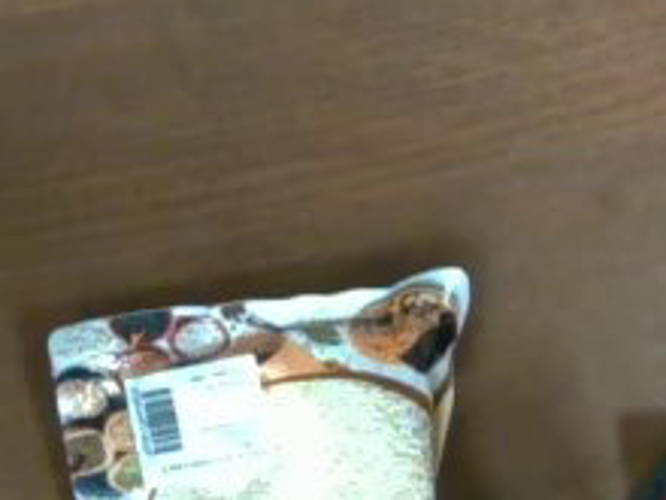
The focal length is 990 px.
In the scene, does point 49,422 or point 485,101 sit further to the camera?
point 485,101

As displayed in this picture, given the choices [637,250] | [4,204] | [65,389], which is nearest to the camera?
[65,389]

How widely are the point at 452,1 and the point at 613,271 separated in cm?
12.9

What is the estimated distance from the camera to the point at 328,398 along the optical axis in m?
0.351

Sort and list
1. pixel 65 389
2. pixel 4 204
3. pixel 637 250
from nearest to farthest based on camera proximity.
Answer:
pixel 65 389, pixel 4 204, pixel 637 250

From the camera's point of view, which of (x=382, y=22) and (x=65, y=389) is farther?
(x=382, y=22)

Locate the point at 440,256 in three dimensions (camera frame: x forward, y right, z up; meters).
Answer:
(0.391, 0.042, -0.003)

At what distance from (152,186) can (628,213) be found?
192 mm

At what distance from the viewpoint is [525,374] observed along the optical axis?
1.265ft

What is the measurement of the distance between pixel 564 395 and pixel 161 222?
0.561ft

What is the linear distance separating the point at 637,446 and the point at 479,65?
0.166 m

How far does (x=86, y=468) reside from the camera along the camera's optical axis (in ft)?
1.147

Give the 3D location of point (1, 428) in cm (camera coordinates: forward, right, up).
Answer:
(35.8, -12.2, -6.6)

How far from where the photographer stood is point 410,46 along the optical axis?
406mm

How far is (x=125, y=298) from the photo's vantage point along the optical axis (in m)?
0.373

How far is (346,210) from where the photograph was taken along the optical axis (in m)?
0.390

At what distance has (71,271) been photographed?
37.2 centimetres

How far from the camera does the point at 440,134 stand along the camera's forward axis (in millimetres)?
401

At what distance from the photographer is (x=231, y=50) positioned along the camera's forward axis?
0.397 meters

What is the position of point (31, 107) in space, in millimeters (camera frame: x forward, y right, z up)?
(383, -117, 55)

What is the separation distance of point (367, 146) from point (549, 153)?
75 mm

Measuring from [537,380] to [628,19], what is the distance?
0.159 m

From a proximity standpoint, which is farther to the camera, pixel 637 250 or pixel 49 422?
pixel 637 250
